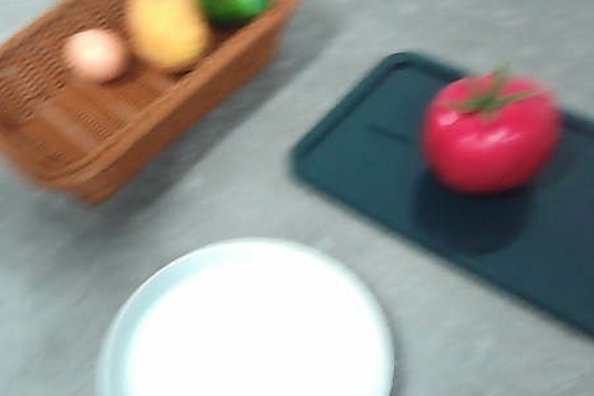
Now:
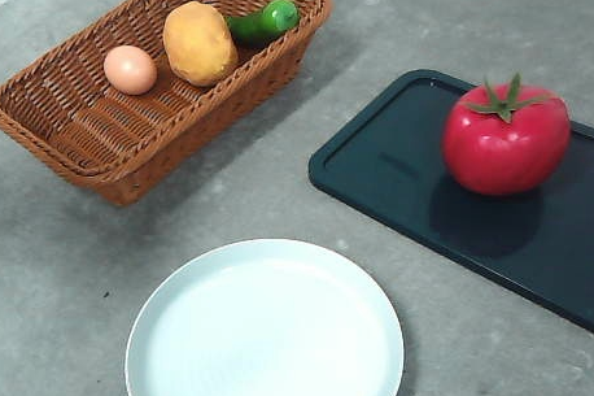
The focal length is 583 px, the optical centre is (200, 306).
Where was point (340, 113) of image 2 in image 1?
[320, 100]
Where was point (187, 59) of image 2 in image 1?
[157, 44]
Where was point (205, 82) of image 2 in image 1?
[178, 68]
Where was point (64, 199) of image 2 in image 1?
[33, 197]
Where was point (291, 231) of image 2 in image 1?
[272, 230]
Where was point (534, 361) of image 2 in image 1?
[524, 367]
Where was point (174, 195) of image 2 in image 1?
[150, 191]
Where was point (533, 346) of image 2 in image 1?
[522, 350]
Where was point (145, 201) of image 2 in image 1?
[120, 198]
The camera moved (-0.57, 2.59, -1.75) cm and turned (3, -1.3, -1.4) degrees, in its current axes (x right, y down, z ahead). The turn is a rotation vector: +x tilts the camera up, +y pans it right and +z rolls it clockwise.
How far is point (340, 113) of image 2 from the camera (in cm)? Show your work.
In image 1: (320, 100)
Lens distortion: small
Corrected for the turn = (320, 100) rotated by (-3, 1.3, 1.4) degrees = (336, 136)
Parallax in y = 136 - 113 = 23 px
Pixels from centre = 136 - 306 = -170 px
Depth = (focal length · move down - pixels from centre · move ahead) / parallax = (583 · 2.59 - (-170) · (-1.75)) / 23 = (1509.97 - 297.5) / 23 = 1212.47 / 23 = 52.7 cm
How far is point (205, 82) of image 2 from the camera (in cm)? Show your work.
In image 1: (178, 68)
Lens distortion: small
Corrected for the turn = (178, 68) rotated by (-3, 1.3, 1.4) degrees = (197, 103)
Parallax in y = 103 - 82 = 21 px
Pixels from centre = 103 - 306 = -203 px
Depth = (focal length · move down - pixels from centre · move ahead) / parallax = (583 · 2.59 - (-203) · (-1.75)) / 21 = (1509.97 - 355.25) / 21 = 1154.72 / 21 = 55.0 cm
